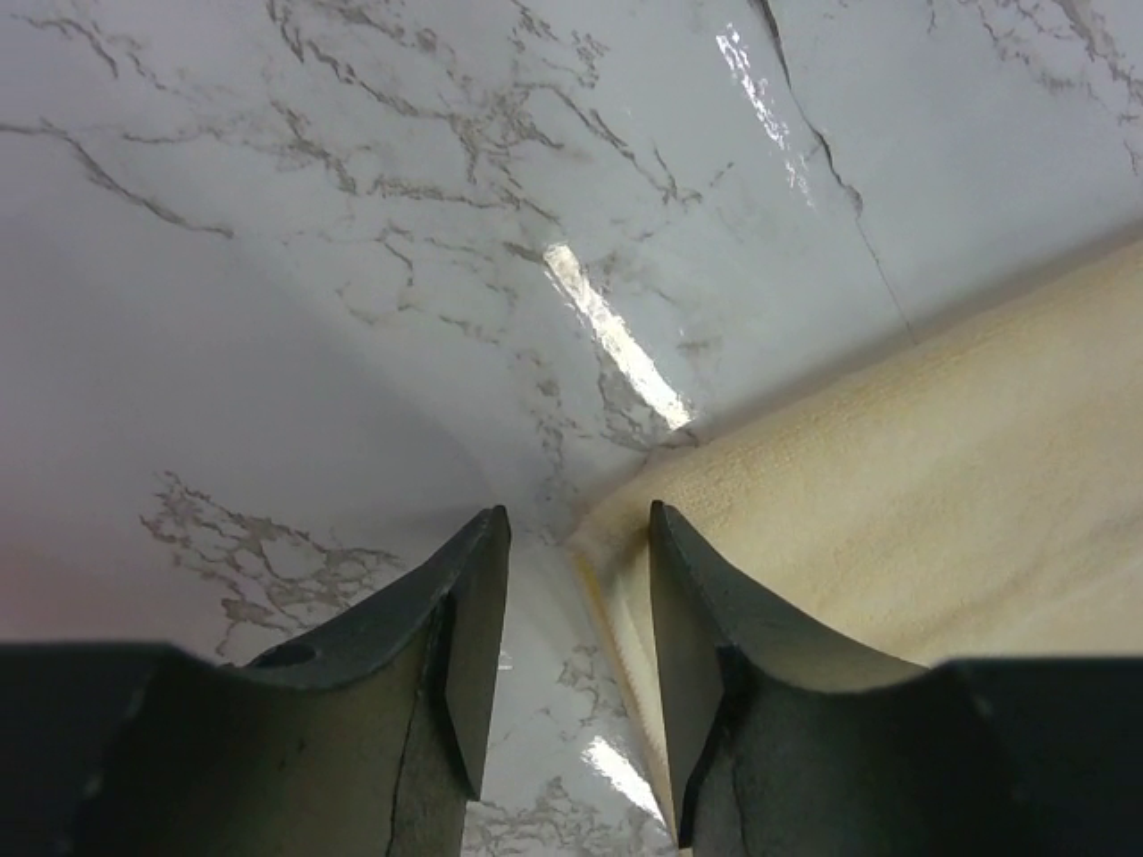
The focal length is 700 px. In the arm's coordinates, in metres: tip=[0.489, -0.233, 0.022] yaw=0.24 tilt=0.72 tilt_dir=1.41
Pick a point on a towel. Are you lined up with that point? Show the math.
Towel: at (942, 504)
Spot straight below the gripper: (562, 506)
Offset right in the image ~ 0.106 m
Offset up in the image ~ -0.012 m
Image right, in the arm's axes = (cos(yaw), sin(yaw)) = (cos(0.24), sin(0.24)) = (0.971, 0.238)
Image up, in the arm's axes = (-sin(yaw), cos(yaw)) = (-0.238, 0.971)
Move = offset right * image right + offset up * image up = 0.106 * (0.971, 0.238) + (-0.012) * (-0.238, 0.971) = (0.106, 0.014) m
New position = tip + move = (0.489, -0.233) + (0.106, 0.014) = (0.595, -0.219) m
Distance to move = sqrt(0.106**2 + 0.014**2) = 0.107 m
Lined up (within 0.02 m)? 0.107 >= 0.02, so no
